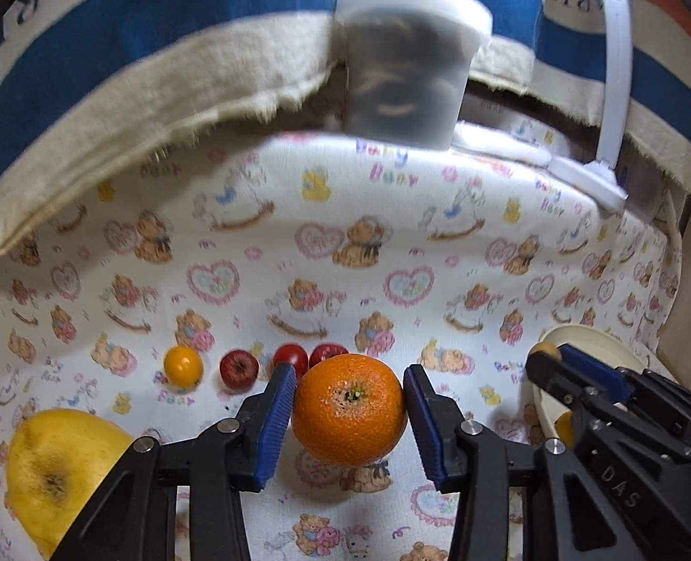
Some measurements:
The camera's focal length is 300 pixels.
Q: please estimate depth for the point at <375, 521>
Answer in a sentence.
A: The distance between the lens and the point at <375, 521> is 11.5 centimetres.
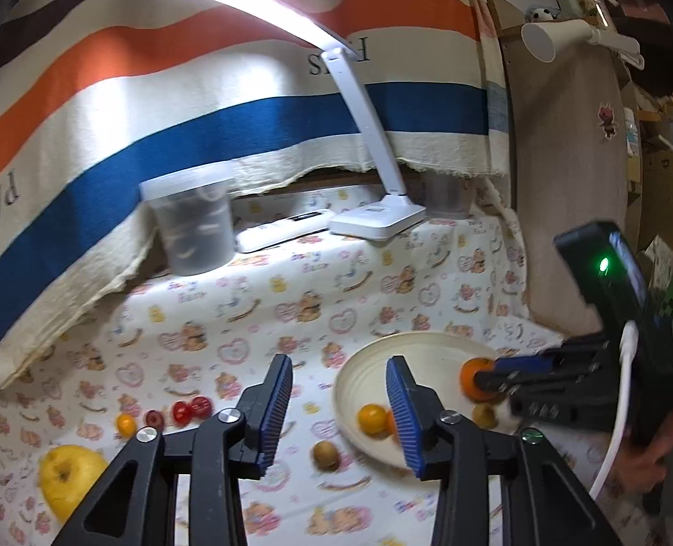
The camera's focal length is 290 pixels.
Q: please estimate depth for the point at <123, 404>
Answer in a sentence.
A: The distance between the lens and the point at <123, 404> is 24.1 centimetres.
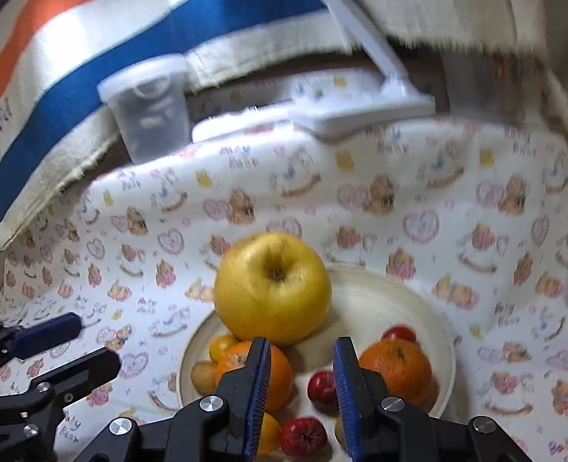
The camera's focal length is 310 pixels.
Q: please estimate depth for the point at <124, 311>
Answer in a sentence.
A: The distance between the lens and the point at <124, 311> is 31.9 centimetres.
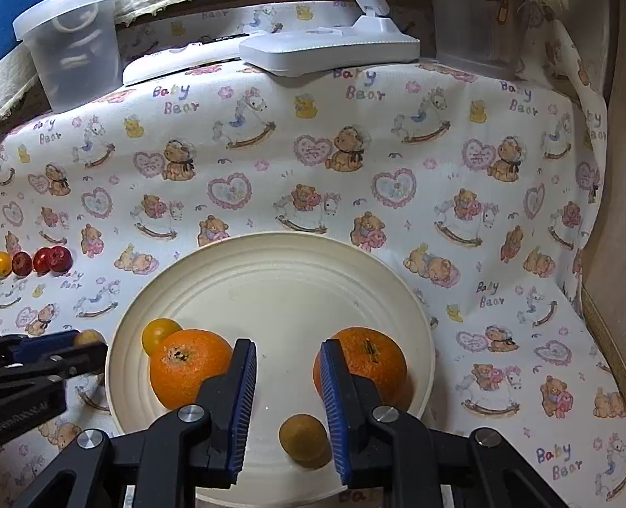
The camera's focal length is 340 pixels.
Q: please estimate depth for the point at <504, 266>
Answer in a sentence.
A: The distance between the lens and the point at <504, 266> is 26.5 centimetres.
